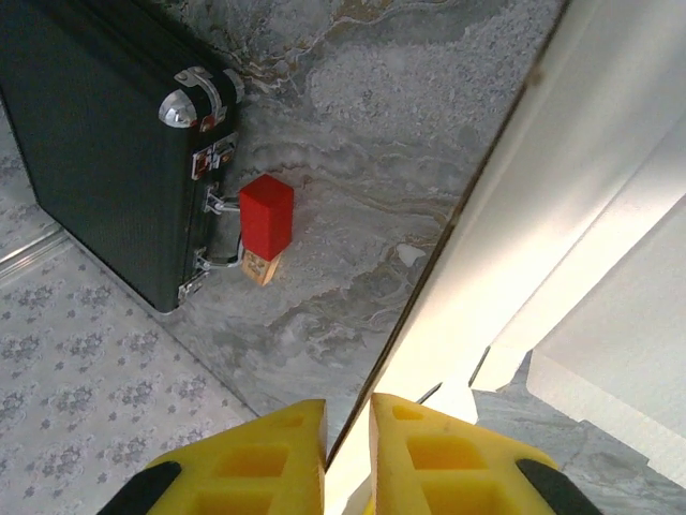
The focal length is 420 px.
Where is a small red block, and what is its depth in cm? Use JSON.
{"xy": [266, 212], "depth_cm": 30.6}
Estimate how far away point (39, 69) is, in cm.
29.1
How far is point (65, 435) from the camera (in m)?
0.620
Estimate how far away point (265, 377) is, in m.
0.583
